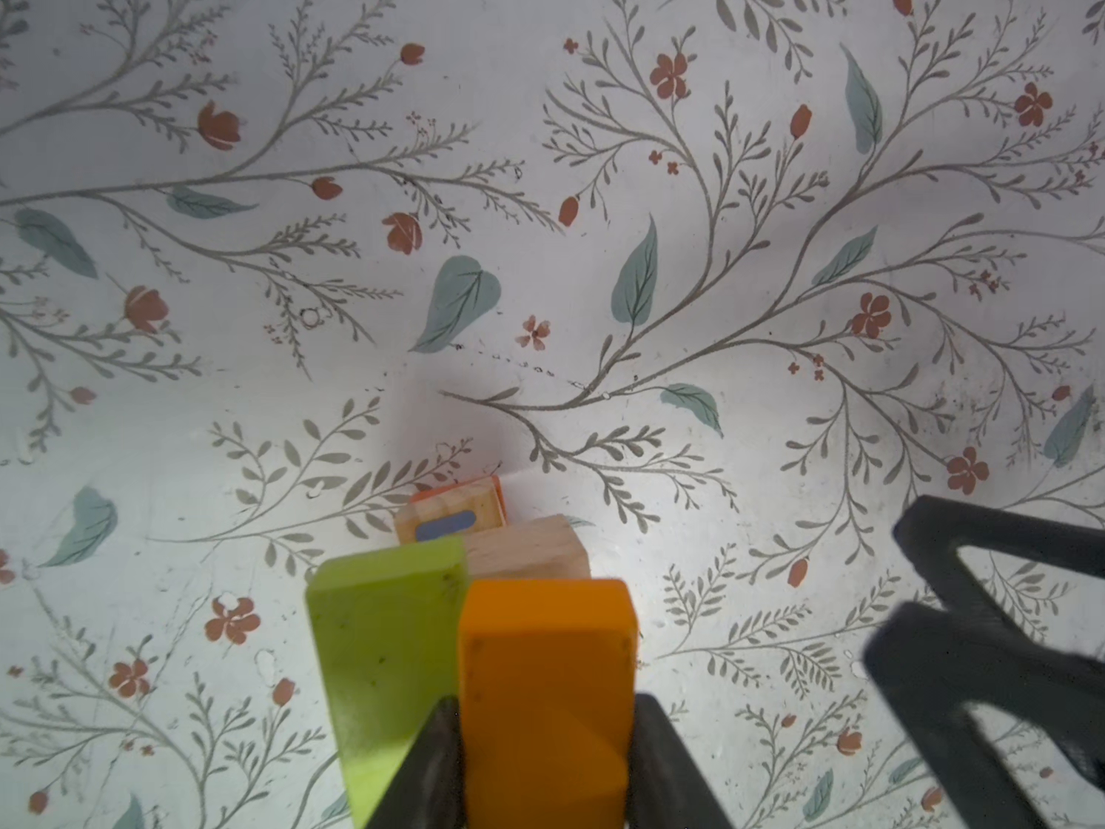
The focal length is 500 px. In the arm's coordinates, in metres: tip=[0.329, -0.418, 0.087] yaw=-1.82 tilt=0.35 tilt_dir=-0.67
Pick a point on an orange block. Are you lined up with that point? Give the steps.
Orange block: at (545, 633)
Spot straight below the gripper: (546, 727)
Error right in the picture: about -0.002 m
Error up in the picture: about 0.024 m
Picture right, in the arm's axes = (cos(yaw), sin(yaw)) = (cos(-1.82), sin(-1.82)) = (-0.247, -0.969)
Picture up, in the arm's axes = (-sin(yaw), cos(yaw)) = (0.969, -0.247)
Move = error right * picture right + error up * picture up = -0.002 * (-0.247, -0.969) + 0.024 * (0.969, -0.247) = (0.024, -0.004) m
Goal = tip + move = (0.329, -0.418) + (0.024, -0.004) = (0.353, -0.422) m
Length of the move = sqrt(0.024^2 + (-0.004)^2) = 0.024 m
Lined up (within 0.02 m)? 0.024 >= 0.02, so no
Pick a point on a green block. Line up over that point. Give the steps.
Green block: at (382, 599)
Spot straight below the gripper: (546, 727)
Error right in the picture: about -0.029 m
Error up in the picture: about 0.022 m
Picture right, in the arm's axes = (cos(yaw), sin(yaw)) = (cos(-1.82), sin(-1.82)) = (-0.247, -0.969)
Picture up, in the arm's axes = (-sin(yaw), cos(yaw)) = (0.969, -0.247)
Move = error right * picture right + error up * picture up = -0.029 * (-0.247, -0.969) + 0.022 * (0.969, -0.247) = (0.028, 0.023) m
Goal = tip + move = (0.329, -0.418) + (0.028, 0.023) = (0.357, -0.395) m
Length of the move = sqrt(0.028^2 + 0.023^2) = 0.036 m
Lined up before moving (within 0.02 m)? 0.036 >= 0.02, so no
